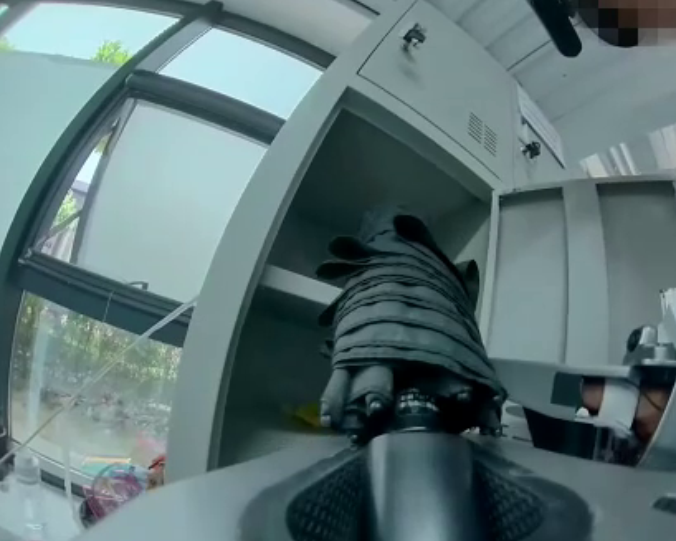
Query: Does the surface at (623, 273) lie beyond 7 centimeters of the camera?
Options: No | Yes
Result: Yes
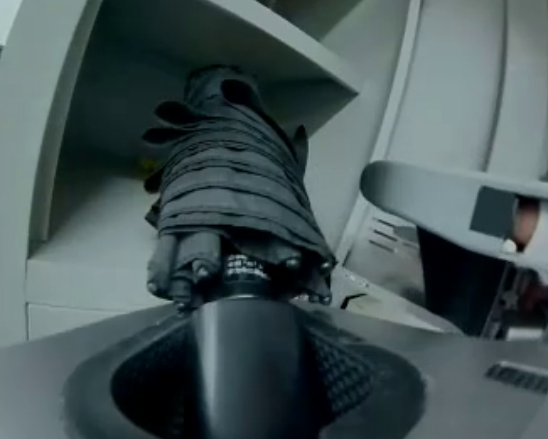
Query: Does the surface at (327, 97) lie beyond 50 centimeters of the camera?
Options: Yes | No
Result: No
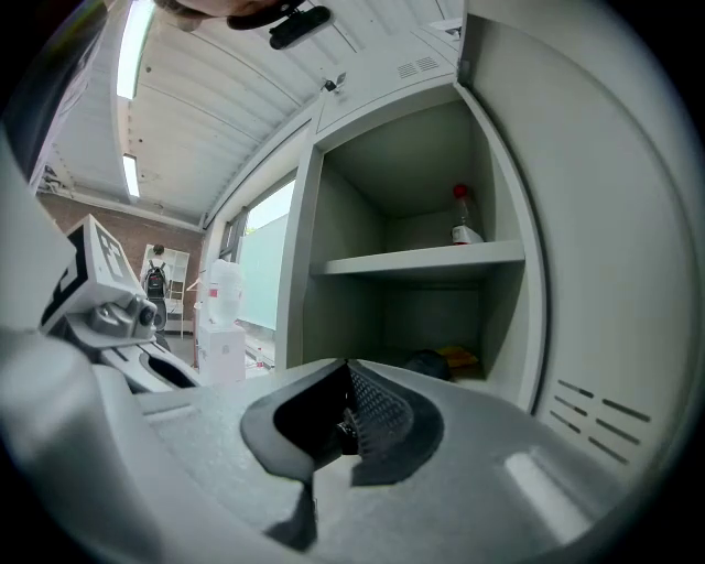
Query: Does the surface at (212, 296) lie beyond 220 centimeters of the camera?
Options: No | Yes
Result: No
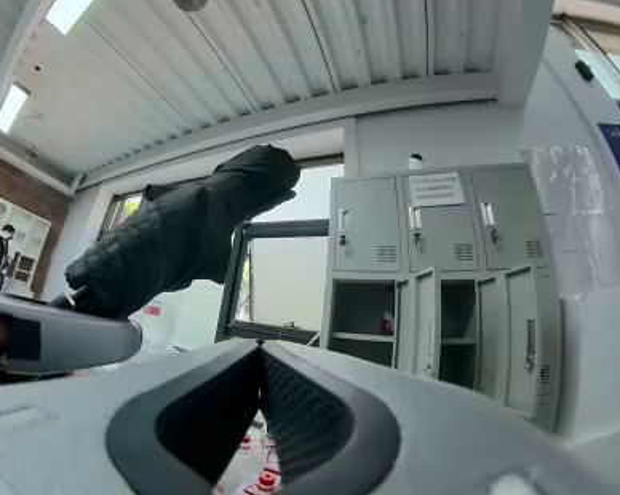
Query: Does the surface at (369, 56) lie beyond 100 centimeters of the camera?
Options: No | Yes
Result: Yes
